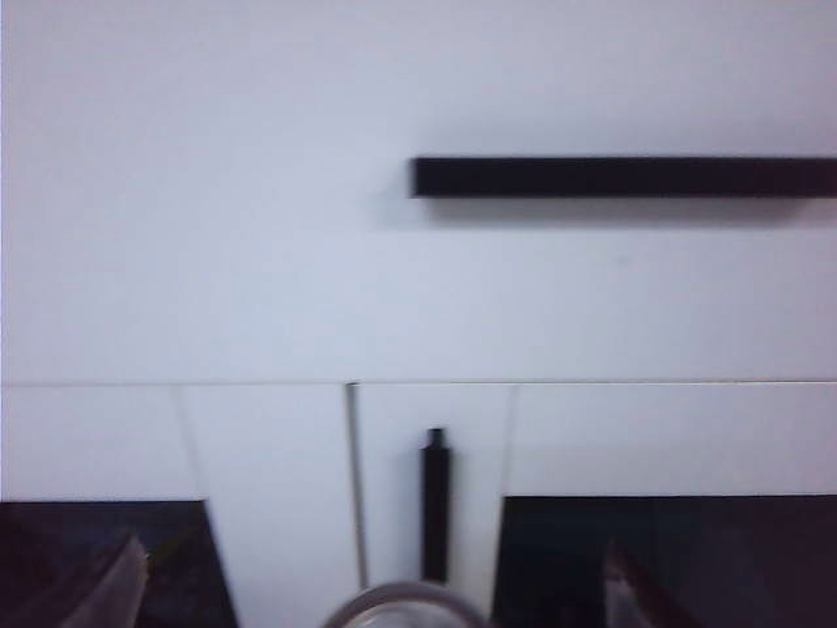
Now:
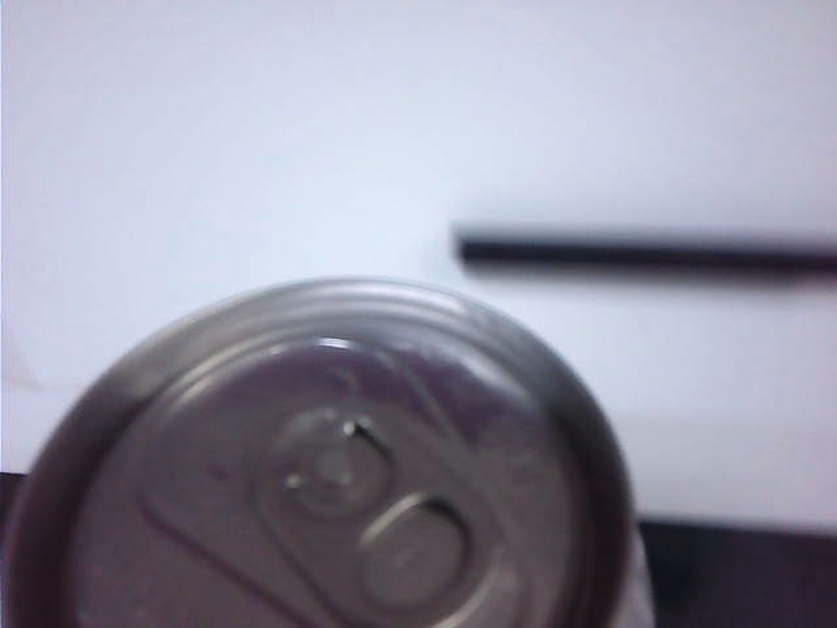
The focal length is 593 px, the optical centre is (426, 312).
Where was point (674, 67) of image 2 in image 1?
out of view
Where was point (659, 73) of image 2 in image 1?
out of view
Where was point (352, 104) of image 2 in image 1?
out of view
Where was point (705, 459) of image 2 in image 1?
[669, 410]
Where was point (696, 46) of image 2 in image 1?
out of view
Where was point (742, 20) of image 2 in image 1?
out of view
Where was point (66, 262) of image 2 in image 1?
out of view
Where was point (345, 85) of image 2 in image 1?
out of view
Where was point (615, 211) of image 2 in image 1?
[560, 101]
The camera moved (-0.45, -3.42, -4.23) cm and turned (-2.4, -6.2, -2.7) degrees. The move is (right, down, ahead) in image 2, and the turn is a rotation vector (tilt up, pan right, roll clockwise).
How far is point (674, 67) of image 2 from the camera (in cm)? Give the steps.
Match in image 1: out of view, so can't triangulate
Estimated depth ≈ 19.3 cm
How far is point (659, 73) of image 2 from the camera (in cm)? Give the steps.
Match in image 1: out of view, so can't triangulate
Estimated depth ≈ 19.4 cm
